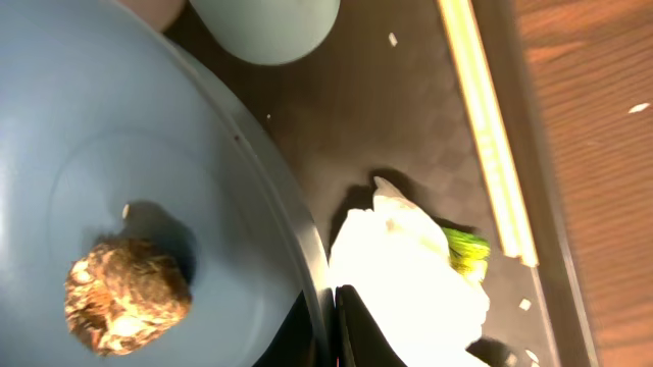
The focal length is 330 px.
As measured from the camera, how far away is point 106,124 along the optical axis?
0.110 m

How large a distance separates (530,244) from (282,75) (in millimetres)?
164

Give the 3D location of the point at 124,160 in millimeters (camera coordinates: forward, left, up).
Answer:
(114, 71, 8)

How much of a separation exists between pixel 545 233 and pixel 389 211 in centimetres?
9.2

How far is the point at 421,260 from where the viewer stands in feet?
0.500

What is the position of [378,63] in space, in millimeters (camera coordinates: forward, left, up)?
(177, -26, 65)

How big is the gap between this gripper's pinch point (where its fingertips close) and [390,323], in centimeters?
7.9

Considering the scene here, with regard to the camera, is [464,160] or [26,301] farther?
[464,160]

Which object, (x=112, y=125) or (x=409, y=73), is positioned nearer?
(x=112, y=125)

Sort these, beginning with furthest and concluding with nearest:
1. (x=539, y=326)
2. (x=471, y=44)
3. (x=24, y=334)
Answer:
(x=539, y=326) → (x=471, y=44) → (x=24, y=334)

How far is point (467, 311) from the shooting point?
5.89 inches

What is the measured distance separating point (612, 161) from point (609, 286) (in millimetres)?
73

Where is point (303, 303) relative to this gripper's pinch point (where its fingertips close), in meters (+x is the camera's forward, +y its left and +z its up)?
(-0.017, 0.005, 0.006)

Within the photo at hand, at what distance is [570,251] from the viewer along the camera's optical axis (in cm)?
18.8

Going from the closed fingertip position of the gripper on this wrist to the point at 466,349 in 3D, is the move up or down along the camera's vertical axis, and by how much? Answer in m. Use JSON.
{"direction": "down", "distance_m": 0.063}

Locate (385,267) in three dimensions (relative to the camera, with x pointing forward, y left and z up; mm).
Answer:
(162, -27, -41)

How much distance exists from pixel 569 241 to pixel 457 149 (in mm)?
86

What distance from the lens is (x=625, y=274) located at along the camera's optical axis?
0.621ft

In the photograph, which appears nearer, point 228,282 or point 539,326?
point 228,282

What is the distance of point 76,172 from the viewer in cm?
12.1

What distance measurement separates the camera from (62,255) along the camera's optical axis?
129mm

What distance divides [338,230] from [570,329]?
0.143 metres

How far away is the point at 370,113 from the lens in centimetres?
18.0

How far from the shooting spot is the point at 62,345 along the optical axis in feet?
0.438

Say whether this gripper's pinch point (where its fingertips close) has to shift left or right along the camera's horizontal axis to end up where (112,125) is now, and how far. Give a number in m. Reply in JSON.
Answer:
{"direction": "left", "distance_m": 0.071}

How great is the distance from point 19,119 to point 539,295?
0.254 m

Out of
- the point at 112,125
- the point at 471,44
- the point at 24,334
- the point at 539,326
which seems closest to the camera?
the point at 112,125
